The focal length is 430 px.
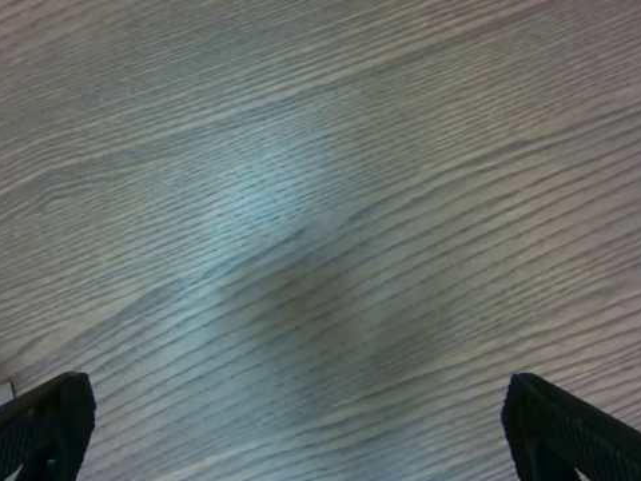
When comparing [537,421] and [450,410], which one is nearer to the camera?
[537,421]

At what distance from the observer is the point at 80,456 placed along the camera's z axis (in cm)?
8.9

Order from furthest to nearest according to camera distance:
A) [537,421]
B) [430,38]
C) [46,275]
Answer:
[430,38] > [46,275] > [537,421]

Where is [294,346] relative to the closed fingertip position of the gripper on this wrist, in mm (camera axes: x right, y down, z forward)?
(-11, 37, 199)

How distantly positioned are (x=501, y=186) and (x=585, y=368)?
0.14m

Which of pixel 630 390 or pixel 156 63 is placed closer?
pixel 156 63

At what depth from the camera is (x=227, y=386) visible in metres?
0.29

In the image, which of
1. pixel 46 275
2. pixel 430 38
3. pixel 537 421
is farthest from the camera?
pixel 430 38

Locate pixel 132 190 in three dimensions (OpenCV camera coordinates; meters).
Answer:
(-0.127, -0.034, 0.285)

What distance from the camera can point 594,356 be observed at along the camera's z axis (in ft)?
1.02

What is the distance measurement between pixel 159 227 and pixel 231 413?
13.5 centimetres

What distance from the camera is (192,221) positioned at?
0.29 m

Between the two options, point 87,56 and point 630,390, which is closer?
point 87,56

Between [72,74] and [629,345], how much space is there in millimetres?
427

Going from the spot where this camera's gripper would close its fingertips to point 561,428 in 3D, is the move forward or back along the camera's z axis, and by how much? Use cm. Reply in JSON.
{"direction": "back", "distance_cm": 1.7}

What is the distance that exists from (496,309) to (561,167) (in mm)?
108

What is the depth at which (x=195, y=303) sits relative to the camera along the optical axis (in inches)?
11.35

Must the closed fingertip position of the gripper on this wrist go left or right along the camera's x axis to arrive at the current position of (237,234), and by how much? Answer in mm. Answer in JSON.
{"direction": "left", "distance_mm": 50}

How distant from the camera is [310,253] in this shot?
0.29 metres

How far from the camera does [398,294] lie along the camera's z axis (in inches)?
11.81

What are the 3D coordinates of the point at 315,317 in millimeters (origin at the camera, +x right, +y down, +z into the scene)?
(-4, 52, 295)

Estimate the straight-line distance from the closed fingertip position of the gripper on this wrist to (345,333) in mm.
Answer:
205

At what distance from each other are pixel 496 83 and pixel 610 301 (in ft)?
0.56

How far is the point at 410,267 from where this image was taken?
0.987 feet

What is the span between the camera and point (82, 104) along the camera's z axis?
28.3 centimetres

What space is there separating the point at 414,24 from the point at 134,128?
20.6 cm

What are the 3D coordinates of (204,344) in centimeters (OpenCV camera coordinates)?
(-7.8, 7.0, 28.9)
